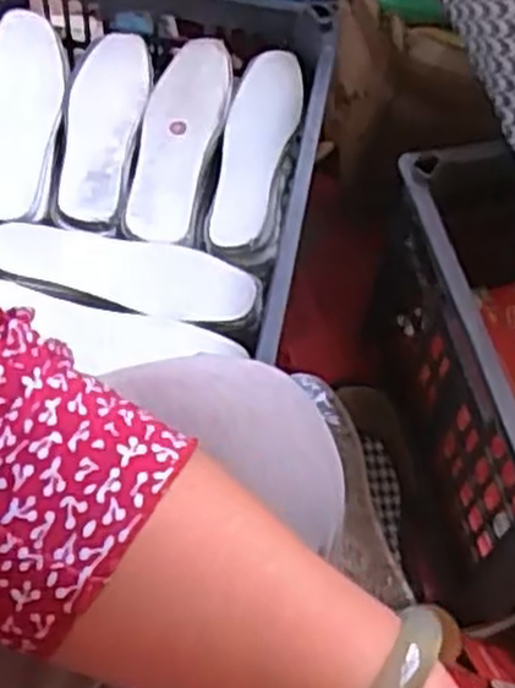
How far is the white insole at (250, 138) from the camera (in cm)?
79.2
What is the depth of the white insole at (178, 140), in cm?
80.7
